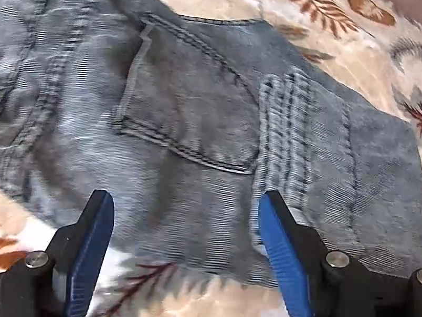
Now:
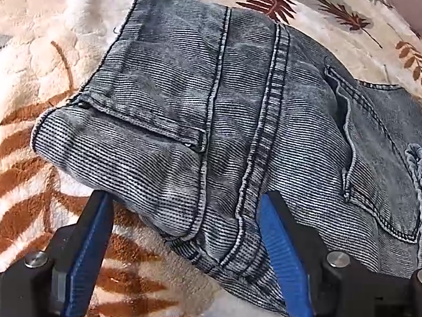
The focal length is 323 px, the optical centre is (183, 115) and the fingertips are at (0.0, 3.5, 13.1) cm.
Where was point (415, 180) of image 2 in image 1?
[263, 110]
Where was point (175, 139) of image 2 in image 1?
out of view
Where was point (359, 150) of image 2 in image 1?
[145, 85]
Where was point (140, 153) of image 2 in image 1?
out of view
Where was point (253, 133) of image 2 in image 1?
[43, 83]
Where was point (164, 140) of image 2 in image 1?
out of view
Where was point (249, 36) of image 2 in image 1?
[63, 1]
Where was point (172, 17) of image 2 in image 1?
out of view
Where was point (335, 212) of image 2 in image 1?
[107, 143]
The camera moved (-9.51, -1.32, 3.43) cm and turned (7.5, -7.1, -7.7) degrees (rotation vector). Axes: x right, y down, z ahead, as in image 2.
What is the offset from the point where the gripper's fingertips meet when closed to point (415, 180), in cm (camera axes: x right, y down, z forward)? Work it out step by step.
Match in image 1: (263, 110)
Lens distortion: too large to triangulate
Depth ≈ 20.8 cm
Right of the camera ≈ 18.8 cm
Down from the camera ≈ 5.2 cm
Offset = (right, down, depth) - fingertips = (18.8, 5.2, 20.8) - (0.0, 3.5, 13.1) = (18.8, 1.7, 7.7) cm
Would closing now pinch that exact spot? no
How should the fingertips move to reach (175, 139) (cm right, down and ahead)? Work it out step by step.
Match in image 1: out of view, so can't triangulate
Depth ≈ 14.1 cm
Right of the camera = (x - centre x) * depth / focal length = (175 - 183) * 14.1 / 323 = -0.3 cm
Down from the camera = (y - centre y) * depth / focal length = (139 - 115) * 14.1 / 323 = 1.0 cm
Offset = (right, down, depth) - fingertips = (-0.3, 1.0, 14.1) - (0.0, 3.5, 13.1) = (-0.3, -2.5, 1.0) cm
Would closing now pinch that exact spot? no
